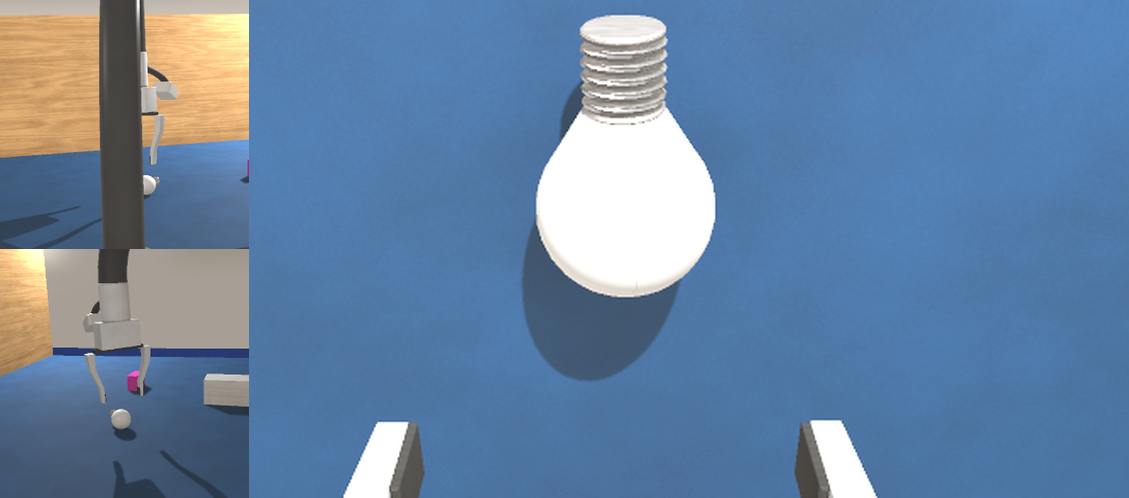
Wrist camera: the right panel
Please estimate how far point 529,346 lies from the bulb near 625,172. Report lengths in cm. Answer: About 7.6 cm.
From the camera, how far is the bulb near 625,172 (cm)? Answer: Maybe 16.7 cm.
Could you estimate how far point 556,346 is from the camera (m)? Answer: 0.225 m, roughly.
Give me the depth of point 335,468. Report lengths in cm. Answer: 23.9 cm or so.
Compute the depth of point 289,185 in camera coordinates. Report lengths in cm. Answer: 19.4 cm from the camera.
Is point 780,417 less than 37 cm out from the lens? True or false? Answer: true
